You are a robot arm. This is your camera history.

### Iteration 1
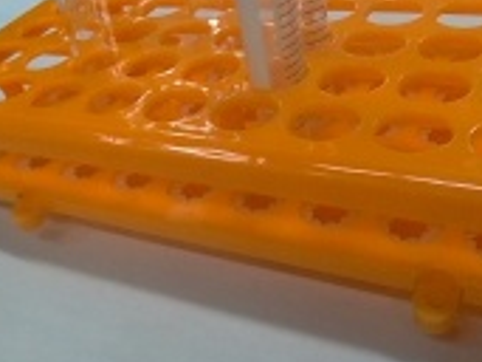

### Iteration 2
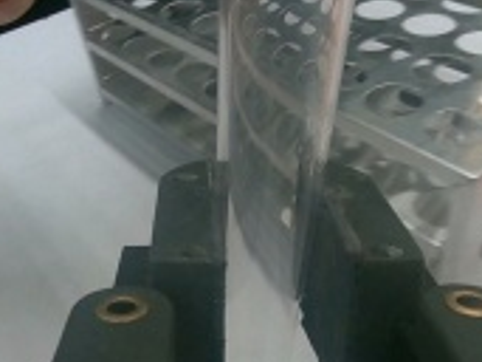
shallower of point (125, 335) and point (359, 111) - point (125, 335)
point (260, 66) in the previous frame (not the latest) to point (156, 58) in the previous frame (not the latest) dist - 2 in
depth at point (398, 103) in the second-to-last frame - 6 in
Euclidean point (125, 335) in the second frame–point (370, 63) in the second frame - 7 in
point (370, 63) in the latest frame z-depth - 8 in
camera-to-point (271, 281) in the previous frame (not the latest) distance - 7 in
